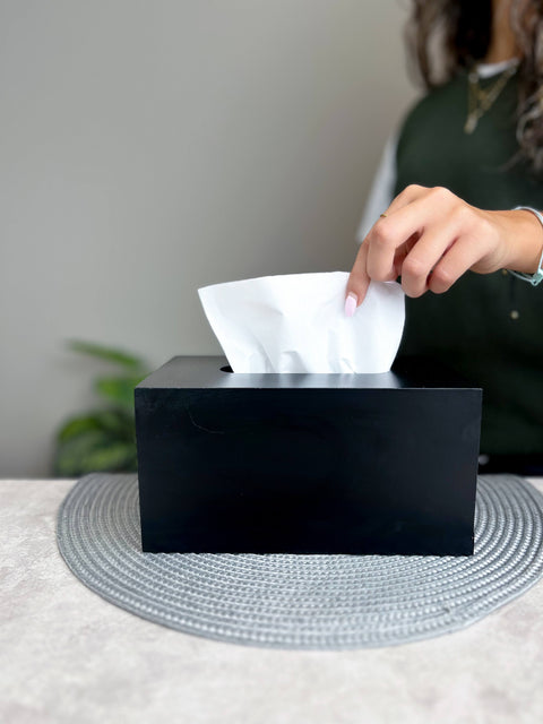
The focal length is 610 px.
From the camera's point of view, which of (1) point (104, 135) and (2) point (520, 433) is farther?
(1) point (104, 135)

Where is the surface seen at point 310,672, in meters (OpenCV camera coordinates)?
(0.02, 0.20, 0.39)

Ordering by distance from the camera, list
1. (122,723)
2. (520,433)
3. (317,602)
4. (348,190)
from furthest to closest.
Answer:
(348,190)
(520,433)
(317,602)
(122,723)

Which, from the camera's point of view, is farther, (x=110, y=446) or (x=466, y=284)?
(x=110, y=446)

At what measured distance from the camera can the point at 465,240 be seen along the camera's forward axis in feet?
1.86

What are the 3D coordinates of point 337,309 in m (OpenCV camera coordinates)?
(0.06, -0.05, 0.57)

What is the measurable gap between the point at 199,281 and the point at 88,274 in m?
0.33

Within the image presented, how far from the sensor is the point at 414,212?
542mm

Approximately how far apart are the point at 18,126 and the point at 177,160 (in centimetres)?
46

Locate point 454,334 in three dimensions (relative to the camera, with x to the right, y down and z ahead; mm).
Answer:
(317, -48, 1063)

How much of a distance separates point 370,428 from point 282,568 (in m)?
0.14

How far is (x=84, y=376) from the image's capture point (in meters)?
1.85

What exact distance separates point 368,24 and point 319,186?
1.37 feet

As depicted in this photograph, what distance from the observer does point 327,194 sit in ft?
5.46

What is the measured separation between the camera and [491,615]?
0.45 m

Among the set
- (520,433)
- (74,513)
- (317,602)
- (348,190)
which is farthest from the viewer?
(348,190)

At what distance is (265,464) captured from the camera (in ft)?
1.75

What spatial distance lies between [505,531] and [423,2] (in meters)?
1.05

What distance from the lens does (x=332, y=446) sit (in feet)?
1.73

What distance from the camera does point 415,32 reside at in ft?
4.24

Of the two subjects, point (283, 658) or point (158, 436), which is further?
point (158, 436)

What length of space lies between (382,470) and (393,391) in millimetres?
70

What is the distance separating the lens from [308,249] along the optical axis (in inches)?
66.8
